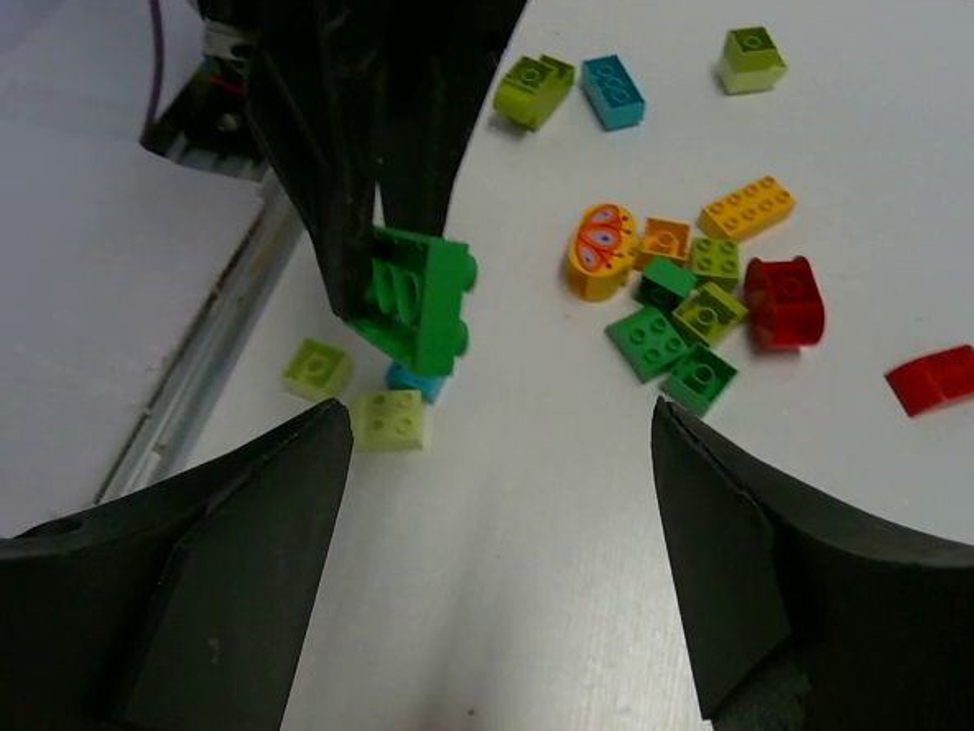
Along the image's vertical axis, the cyan-blue plastic brick at x=612, y=93 is displaced from the green brick at x=316, y=376 in this direction: up.
If the robot picked up the red lego at x=933, y=381, it would carry it to the cyan-blue plastic brick at x=612, y=93 by moving it to the left in the frame.
The horizontal direction the cyan-blue plastic brick at x=612, y=93 must move in the image to reach the green brick at x=316, y=376 is left.
Sliding the red lego at x=933, y=381 over to the cyan-blue plastic brick at x=612, y=93 would move it in the image in this vertical direction: up.
